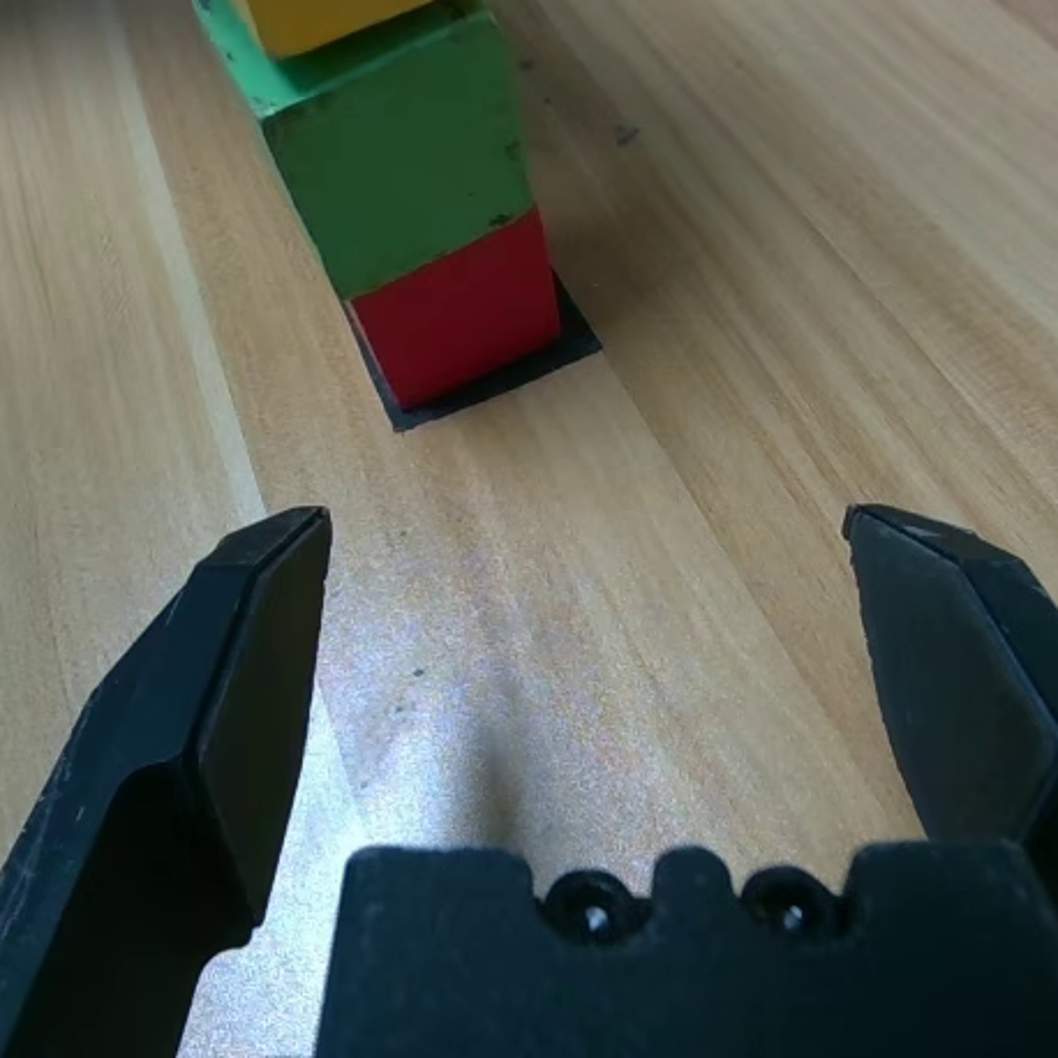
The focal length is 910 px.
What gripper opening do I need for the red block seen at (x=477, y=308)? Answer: 4.0 cm
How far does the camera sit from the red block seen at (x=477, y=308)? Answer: 18.2 cm
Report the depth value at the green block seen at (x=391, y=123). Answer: 14.2 cm
